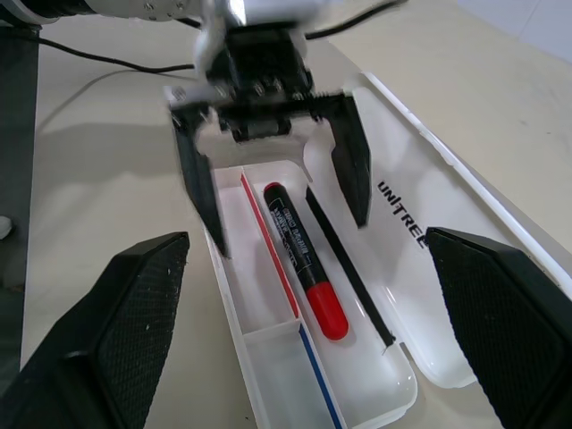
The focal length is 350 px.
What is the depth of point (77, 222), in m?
0.26
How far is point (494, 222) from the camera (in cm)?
17.1
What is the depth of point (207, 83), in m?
0.17
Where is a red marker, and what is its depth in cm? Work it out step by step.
Position in the image: (318, 290)
Edges: (294, 266), (316, 256)
Apparent span = √((316 - 294)² + (266 - 256)²) = 24 px
Actual span ≈ 1.6 cm
Distance from the camera = focal length · actual span / apparent span = 350 · 1.6 / 24 = 23.3 cm
